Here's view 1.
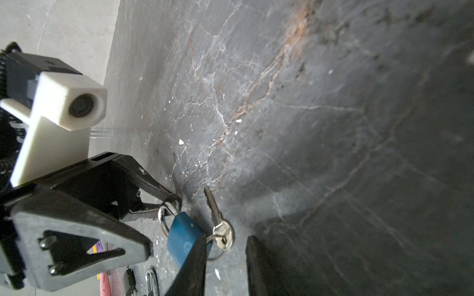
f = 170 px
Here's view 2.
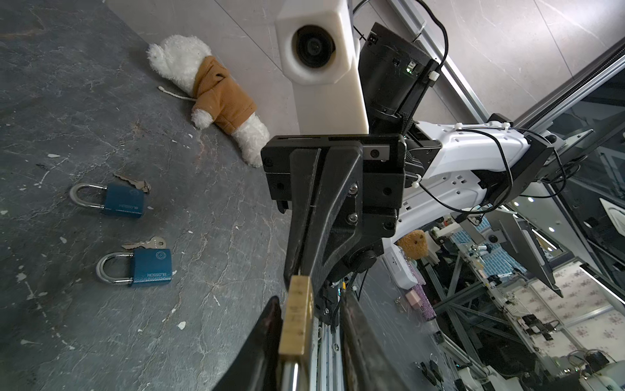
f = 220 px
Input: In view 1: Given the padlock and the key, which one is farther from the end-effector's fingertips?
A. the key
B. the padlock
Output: B
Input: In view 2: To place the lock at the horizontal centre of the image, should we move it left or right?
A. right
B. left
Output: A
